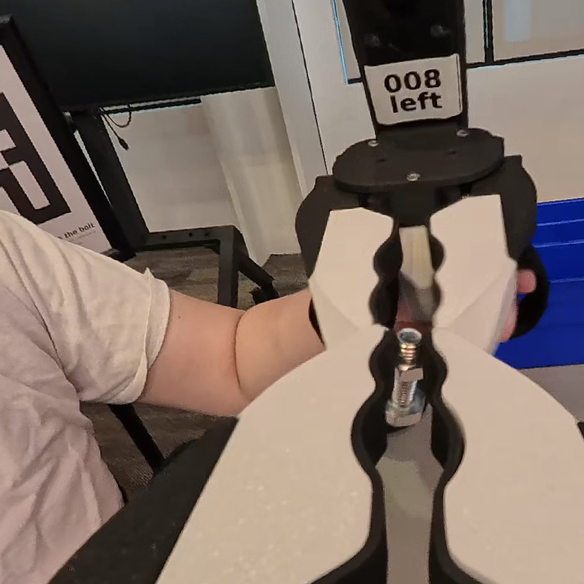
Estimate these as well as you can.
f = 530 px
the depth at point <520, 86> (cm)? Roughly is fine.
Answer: About 257 centimetres from the camera.
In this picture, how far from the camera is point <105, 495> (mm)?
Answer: I'd say 436 millimetres.
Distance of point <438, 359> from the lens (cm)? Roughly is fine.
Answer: About 11 centimetres from the camera.
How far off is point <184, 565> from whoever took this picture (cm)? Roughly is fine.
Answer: Roughly 7 centimetres from the viewpoint.
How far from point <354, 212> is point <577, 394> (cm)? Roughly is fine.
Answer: 35 centimetres
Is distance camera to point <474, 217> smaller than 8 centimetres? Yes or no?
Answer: No
